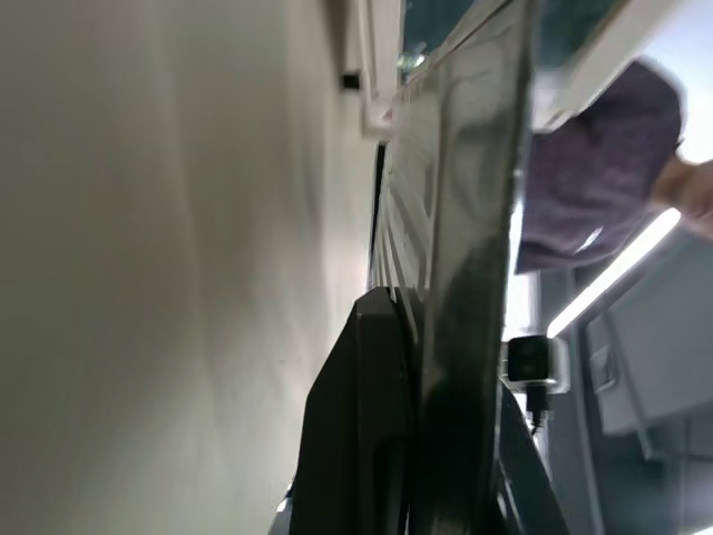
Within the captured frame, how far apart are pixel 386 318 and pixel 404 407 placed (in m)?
0.017

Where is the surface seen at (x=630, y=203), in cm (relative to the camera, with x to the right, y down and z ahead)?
(58.3, -14.0, 92.7)

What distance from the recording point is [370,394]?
6.2 centimetres

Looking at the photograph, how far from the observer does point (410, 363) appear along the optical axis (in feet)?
0.215

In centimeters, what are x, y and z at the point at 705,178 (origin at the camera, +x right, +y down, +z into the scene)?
(70.0, -18.1, 87.0)

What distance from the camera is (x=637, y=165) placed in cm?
89.4

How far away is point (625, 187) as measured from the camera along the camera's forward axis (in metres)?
0.910

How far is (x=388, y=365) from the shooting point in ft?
0.216

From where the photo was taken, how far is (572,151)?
878 mm

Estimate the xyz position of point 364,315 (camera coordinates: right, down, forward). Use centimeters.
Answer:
(0.1, 0.8, 7.5)

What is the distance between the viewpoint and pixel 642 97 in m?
0.856

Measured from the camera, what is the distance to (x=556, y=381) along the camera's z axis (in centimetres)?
41.5

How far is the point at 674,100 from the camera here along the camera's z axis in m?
0.862
